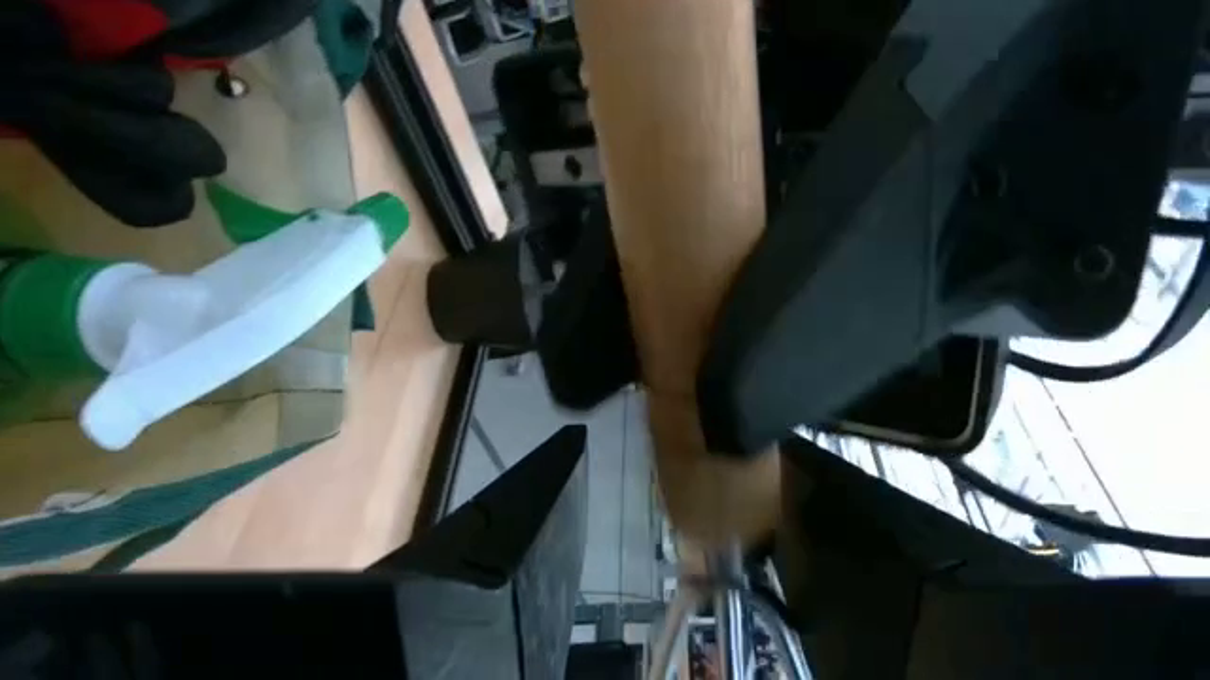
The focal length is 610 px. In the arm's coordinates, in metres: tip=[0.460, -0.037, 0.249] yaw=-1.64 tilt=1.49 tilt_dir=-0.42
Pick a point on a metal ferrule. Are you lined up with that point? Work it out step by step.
Metal ferrule: pixel (732, 563)
Where the gripper would land if it went straight down: (129, 522)
Gap right in the picture ≈ -0.010 m (measured in the arm's xy plane; from this camera angle, the point appears right of the landing spot)
Gap up in the picture ≈ -0.029 m
Picture right, in the arm's axes = (cos(yaw), sin(yaw)) = (cos(-1.64), sin(-1.64)) = (-0.069, -0.998)
Picture up, in the arm's axes = (-sin(yaw), cos(yaw)) = (0.998, -0.069)
Move = gap right × picture right + gap up × picture up = -0.010 × (-0.069, -0.998) + (-0.029) × (0.998, -0.069) = (-0.028, 0.012) m
Target = tip + move = (0.460, -0.037) + (-0.028, 0.012) = (0.432, -0.025) m
Length of the move = √((-0.028)² + 0.012²) = 0.030 m
Lined up (within 0.02 m)? 0.030 ≥ 0.02, so no
